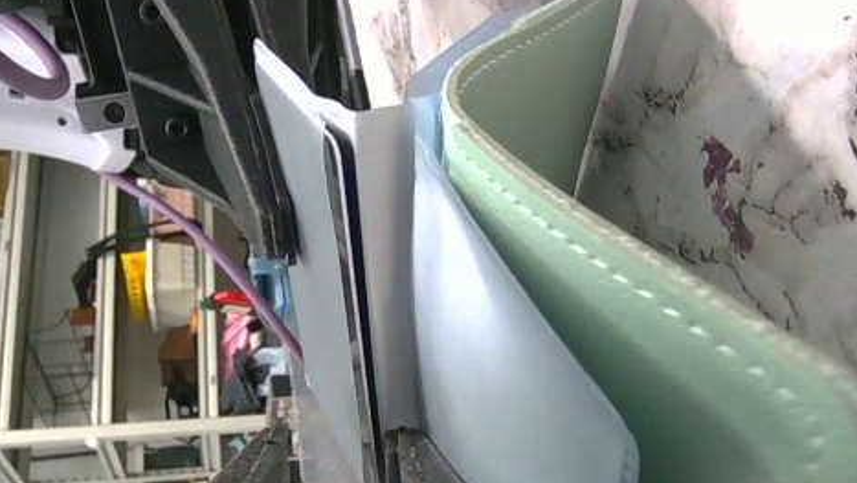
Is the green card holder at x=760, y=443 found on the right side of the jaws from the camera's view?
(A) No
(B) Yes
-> (B) Yes
